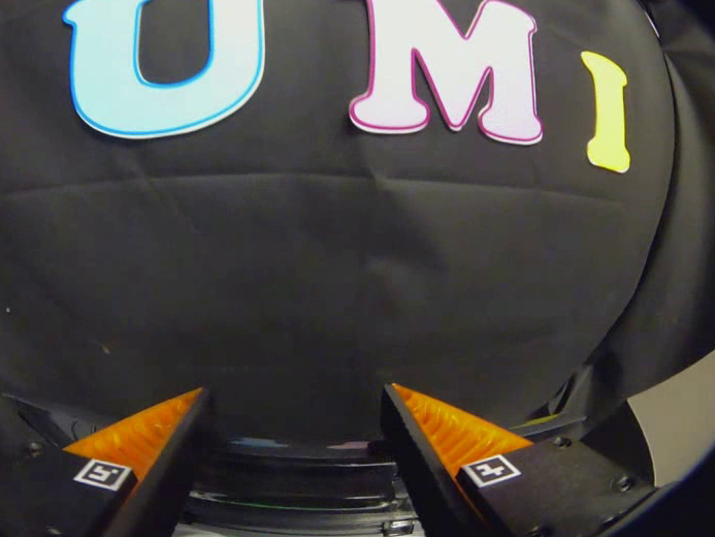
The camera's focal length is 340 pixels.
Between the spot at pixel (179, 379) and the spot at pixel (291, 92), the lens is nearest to the spot at pixel (291, 92).
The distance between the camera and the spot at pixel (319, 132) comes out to 44.2 cm.
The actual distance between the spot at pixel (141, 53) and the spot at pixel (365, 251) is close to 50.7 cm.
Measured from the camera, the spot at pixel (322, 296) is 57.4 cm away.
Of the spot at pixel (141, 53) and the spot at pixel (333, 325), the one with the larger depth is the spot at pixel (333, 325).
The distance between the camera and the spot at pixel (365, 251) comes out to 55.0 cm.
